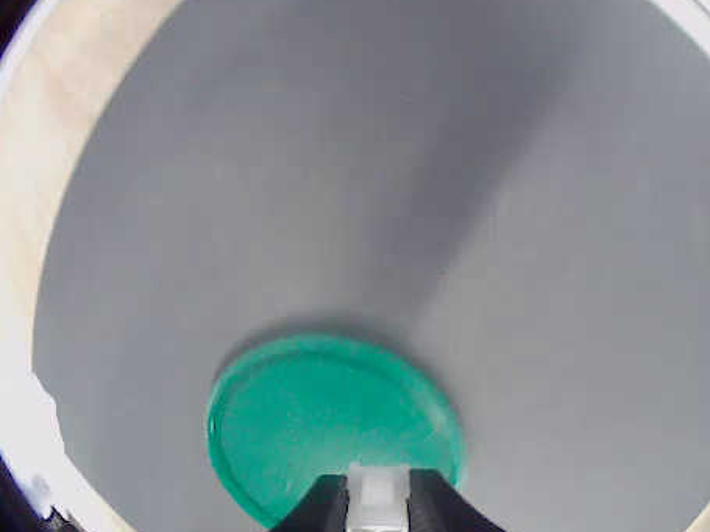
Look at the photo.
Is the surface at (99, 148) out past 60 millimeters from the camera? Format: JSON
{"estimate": true}
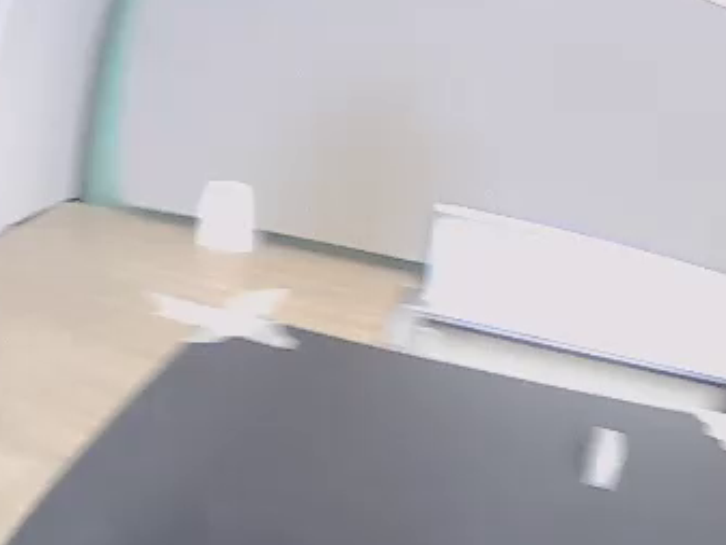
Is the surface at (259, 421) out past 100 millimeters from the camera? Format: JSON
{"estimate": true}
